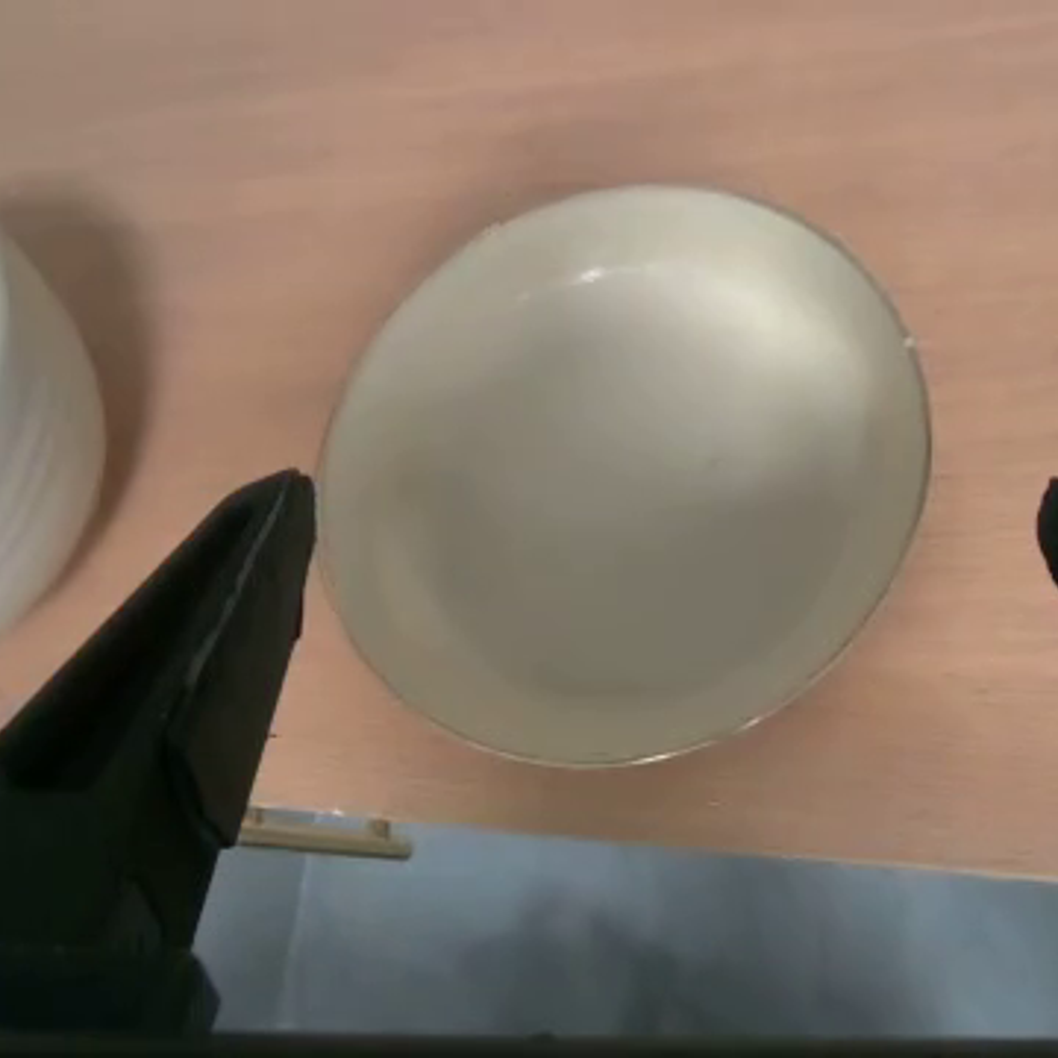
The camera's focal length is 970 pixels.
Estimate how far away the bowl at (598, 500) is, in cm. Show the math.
Real size: about 14.9 cm
Edges: (401, 698), (846, 254)
Apparent size = sqrt((846 - 401)^2 + (698 - 254)^2) = 629 px
Distance = focal length * real size / apparent size = 970 * 14.9 / 629 = 23.0 cm
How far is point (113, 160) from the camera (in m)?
0.35
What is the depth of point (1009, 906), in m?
0.86
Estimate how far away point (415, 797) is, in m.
0.23
